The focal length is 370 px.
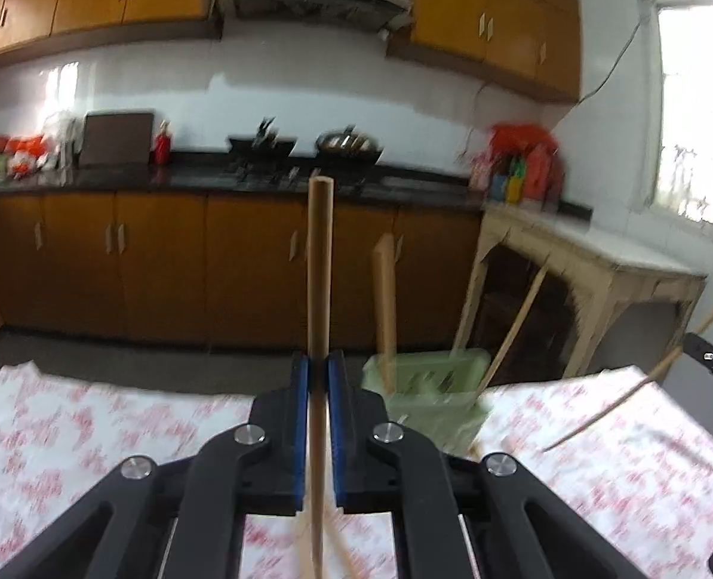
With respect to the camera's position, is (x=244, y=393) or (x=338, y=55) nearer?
(x=244, y=393)

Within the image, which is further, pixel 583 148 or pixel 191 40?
pixel 583 148

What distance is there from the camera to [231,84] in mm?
1590

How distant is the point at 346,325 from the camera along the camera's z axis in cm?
164.1

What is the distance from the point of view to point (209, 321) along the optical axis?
1.480 meters

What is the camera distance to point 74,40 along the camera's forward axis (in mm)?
1073

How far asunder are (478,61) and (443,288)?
1.150 metres

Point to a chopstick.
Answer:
(319, 290)

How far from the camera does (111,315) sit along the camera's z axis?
1.350 metres

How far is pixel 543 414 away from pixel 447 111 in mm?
1879

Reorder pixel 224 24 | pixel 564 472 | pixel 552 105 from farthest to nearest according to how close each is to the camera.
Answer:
pixel 552 105 → pixel 224 24 → pixel 564 472

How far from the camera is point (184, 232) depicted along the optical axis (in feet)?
4.261

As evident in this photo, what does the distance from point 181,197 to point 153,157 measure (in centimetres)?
62.0

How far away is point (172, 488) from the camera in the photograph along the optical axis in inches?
2.47

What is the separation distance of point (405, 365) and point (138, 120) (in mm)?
1873

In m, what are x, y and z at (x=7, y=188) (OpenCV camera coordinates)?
(-1.508, -0.429, 1.002)

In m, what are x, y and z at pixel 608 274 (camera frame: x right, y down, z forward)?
(0.712, -0.031, 0.855)

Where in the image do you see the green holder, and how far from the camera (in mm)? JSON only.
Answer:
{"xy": [430, 397], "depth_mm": 301}

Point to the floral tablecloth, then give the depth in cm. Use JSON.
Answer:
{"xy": [39, 439], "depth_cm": 28.0}

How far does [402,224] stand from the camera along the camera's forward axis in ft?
4.948
